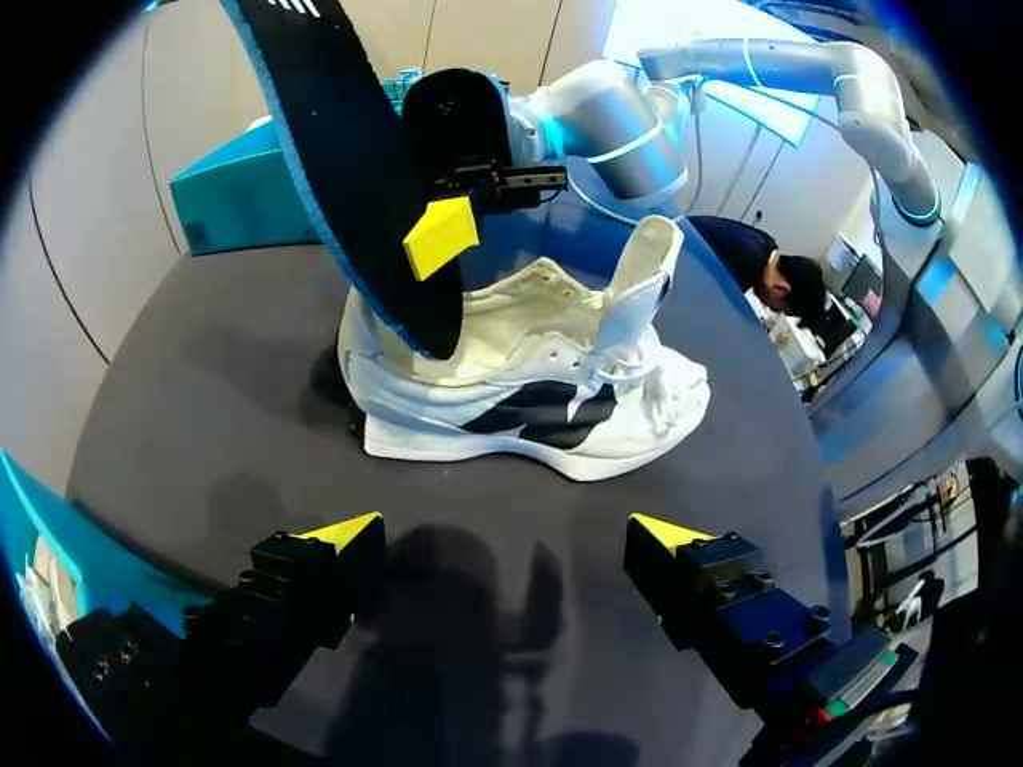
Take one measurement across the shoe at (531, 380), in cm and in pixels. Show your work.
True size ~ 13.2 cm
Edge pixels: (506, 279), (553, 467)
Apparent size = sqrt((553 - 506)**2 + (467 - 279)**2) = 194 px
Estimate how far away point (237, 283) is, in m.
0.30
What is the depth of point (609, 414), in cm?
21.5
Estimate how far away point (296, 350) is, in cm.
26.5
